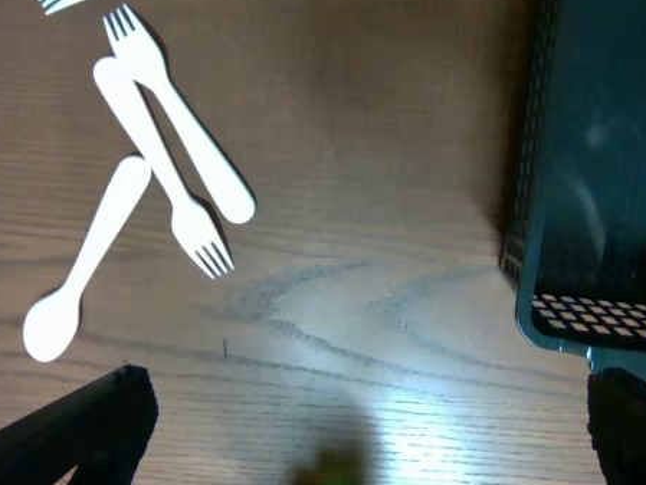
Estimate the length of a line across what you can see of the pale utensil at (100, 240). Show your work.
Actual size ~ 15.9 cm
Edge pixels: (32, 355), (147, 164)
Apparent size = sqrt((147 - 32)**2 + (355 - 164)**2) = 223 px
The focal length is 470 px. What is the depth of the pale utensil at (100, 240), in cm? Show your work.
Distance from the camera = focal length * actual size / apparent size = 470 * 15.9 / 223 = 33.5 cm
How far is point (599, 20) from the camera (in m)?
0.297
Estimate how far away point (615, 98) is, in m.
0.302
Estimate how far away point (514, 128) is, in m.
0.307
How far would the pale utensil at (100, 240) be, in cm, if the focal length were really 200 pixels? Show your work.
Distance from the camera = focal length * actual size / apparent size = 200 * 15.9 / 223 = 14.3 cm
